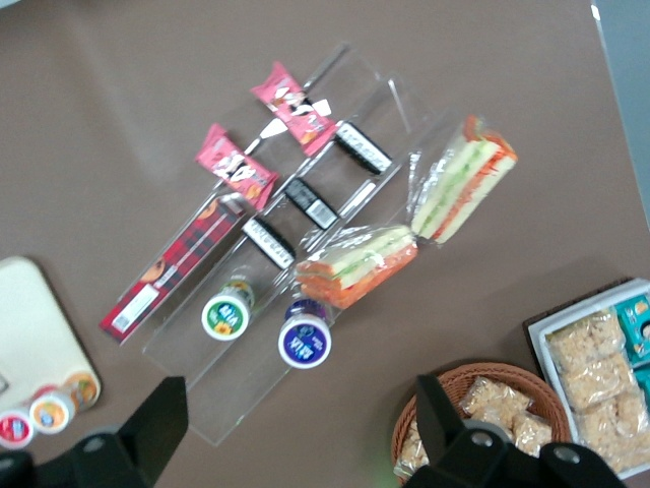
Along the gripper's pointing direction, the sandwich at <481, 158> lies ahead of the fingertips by 0.234 m.
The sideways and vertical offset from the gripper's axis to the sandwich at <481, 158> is 0.154 m right and 0.107 m up.
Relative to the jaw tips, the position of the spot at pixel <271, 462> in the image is lower.
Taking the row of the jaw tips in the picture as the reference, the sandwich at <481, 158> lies above it.
